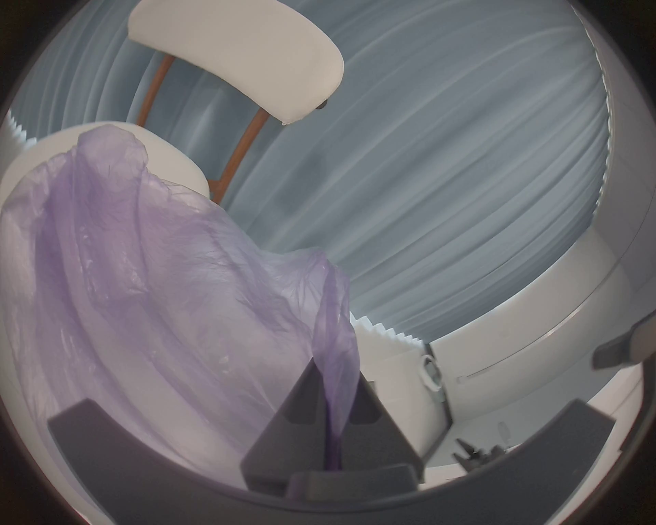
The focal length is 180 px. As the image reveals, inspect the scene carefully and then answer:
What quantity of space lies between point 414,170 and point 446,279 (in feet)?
2.303

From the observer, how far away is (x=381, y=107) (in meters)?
0.373

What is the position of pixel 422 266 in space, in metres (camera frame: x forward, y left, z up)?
(0.821, -0.477, -0.018)

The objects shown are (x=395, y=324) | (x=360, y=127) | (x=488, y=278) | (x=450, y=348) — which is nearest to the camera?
(x=360, y=127)

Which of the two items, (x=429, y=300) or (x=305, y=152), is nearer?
(x=305, y=152)

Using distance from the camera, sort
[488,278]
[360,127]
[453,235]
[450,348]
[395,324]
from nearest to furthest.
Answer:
[360,127] < [453,235] < [488,278] < [395,324] < [450,348]

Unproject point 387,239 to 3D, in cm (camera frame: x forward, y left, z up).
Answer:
(70.6, -24.9, 9.7)

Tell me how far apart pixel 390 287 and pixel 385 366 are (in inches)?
27.14

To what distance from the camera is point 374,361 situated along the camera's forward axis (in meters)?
1.124

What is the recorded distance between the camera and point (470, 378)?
1395mm

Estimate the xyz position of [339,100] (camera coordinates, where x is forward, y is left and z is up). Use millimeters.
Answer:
(350, -30, 415)

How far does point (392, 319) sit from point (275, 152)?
4.050 ft

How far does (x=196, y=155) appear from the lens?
42.9 cm

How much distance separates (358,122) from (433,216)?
446mm

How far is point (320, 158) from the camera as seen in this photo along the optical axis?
1.550 ft

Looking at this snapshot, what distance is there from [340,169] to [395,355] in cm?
145.4

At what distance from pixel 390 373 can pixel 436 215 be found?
1.166 metres

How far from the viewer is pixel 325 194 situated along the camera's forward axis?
0.548 m

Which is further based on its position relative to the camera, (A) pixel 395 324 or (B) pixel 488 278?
(A) pixel 395 324

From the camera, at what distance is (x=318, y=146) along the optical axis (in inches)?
17.69

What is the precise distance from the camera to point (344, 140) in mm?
440

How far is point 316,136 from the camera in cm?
42.4

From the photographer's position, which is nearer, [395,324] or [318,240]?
[318,240]
